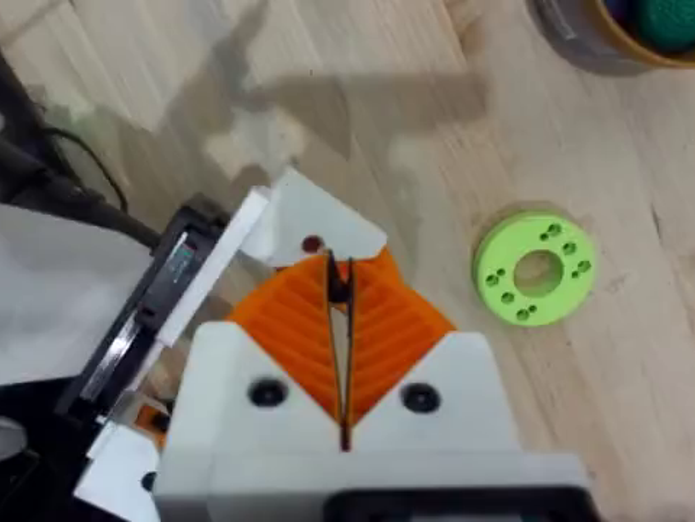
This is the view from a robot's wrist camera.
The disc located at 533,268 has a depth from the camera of 40.8 centimetres.
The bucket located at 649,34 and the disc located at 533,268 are 17.4 centimetres apart.
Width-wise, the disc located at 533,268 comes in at 8.5 centimetres.
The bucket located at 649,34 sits 31.6 centimetres from the camera.
